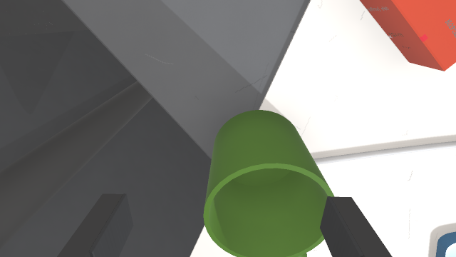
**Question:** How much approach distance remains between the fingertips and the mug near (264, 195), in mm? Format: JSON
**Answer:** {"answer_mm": 85}

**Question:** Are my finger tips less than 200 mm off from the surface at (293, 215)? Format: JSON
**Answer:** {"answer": true}

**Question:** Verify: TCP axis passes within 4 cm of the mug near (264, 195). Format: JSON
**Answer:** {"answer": false}

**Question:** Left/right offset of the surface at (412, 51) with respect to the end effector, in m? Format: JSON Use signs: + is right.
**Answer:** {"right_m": 0.120}

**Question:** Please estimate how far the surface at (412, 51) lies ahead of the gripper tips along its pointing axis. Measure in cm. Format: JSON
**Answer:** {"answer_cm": 8.7}

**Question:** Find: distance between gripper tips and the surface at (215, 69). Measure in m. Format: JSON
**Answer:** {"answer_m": 0.112}

